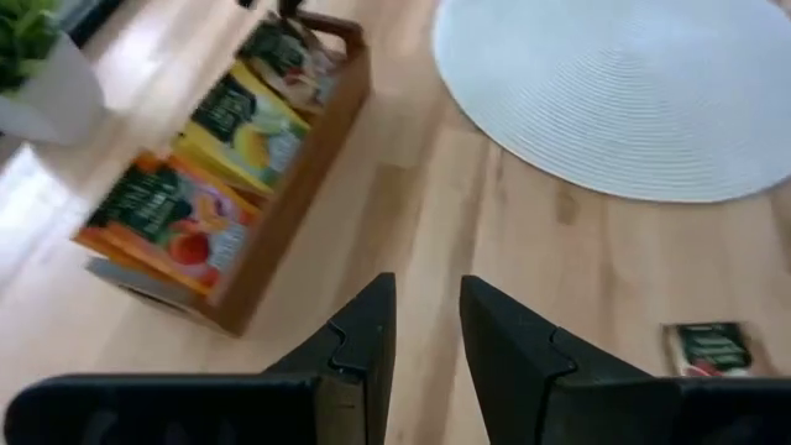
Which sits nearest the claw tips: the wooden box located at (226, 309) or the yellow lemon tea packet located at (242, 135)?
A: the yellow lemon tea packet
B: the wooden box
B
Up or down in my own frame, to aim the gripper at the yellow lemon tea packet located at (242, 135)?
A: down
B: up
B
